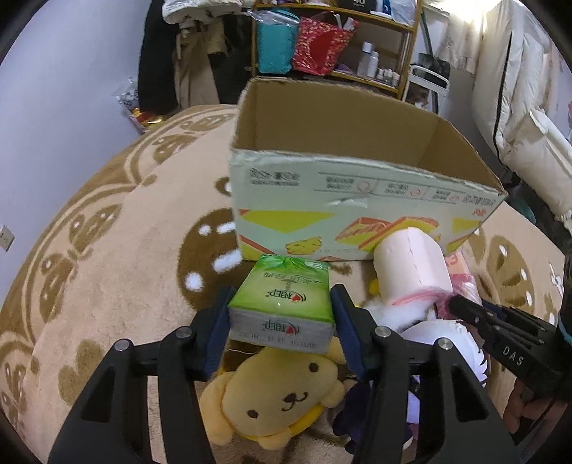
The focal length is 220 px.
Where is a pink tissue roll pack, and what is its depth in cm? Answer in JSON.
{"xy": [411, 266], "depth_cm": 13.5}
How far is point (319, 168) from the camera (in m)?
0.104
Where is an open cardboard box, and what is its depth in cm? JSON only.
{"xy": [358, 200], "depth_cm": 12.6}
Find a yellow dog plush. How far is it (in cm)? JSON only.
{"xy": [275, 393], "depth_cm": 10.4}
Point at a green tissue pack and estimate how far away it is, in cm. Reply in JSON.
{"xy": [282, 300], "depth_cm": 10.2}
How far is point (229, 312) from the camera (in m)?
0.097
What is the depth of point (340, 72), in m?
0.763
